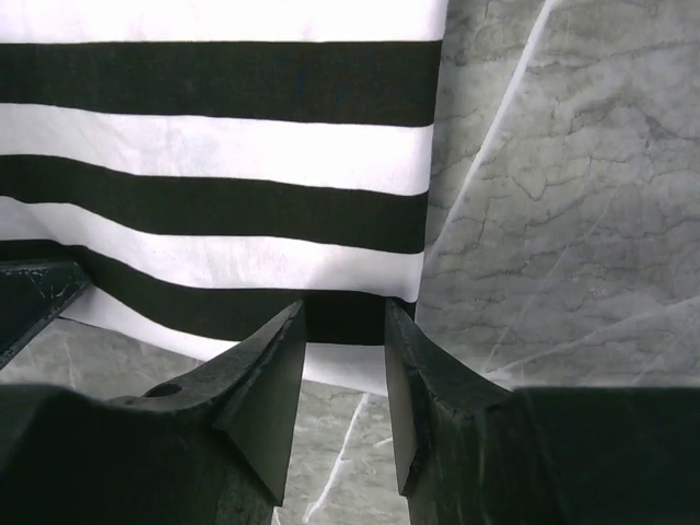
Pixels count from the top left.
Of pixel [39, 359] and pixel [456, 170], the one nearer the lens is pixel [456, 170].
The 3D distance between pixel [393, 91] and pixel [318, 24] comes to twenty-seven millimetres.
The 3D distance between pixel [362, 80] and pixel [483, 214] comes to fifty-three millimetres.
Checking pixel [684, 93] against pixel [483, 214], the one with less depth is pixel [684, 93].
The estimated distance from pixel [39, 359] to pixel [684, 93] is three hundred nine millimetres.
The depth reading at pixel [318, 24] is one hundred fourteen millimetres.
